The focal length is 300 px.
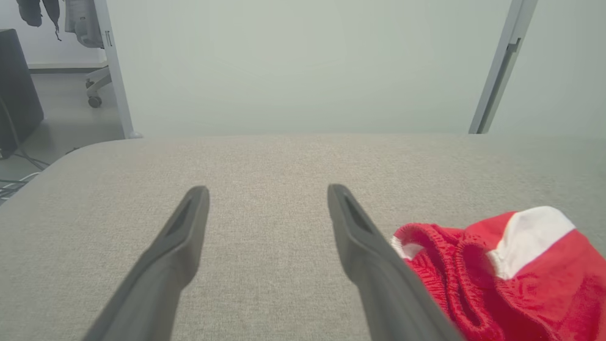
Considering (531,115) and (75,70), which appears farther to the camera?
(75,70)

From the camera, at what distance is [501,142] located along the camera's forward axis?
1.750 ft

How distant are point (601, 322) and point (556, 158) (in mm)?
370

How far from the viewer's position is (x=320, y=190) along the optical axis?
360 millimetres

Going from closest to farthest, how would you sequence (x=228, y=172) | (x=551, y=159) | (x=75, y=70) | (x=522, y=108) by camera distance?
(x=228, y=172), (x=551, y=159), (x=522, y=108), (x=75, y=70)

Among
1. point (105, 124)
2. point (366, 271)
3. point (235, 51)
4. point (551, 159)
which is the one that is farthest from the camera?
point (105, 124)

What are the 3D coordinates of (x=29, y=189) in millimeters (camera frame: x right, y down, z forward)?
(-359, 25, 355)

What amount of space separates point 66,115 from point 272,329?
2208mm

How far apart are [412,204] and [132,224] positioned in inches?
11.89

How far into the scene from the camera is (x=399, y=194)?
0.362 meters

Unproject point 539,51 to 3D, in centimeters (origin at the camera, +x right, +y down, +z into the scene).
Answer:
(63.4, -32.2, 84.2)

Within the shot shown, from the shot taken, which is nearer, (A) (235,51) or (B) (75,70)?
(A) (235,51)

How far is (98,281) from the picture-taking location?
23.3 cm

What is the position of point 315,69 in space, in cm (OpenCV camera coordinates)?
(3.4, -26.2, 78.9)

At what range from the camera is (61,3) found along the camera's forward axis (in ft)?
6.182

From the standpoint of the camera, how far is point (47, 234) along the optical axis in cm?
27.8

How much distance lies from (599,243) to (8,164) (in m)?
1.773

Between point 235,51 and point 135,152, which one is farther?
point 235,51

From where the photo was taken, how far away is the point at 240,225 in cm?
30.0

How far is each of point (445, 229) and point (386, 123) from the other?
2.174ft

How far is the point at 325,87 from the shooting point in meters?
0.816

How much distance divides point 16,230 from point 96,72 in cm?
228.4

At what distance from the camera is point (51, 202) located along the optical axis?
12.82 inches
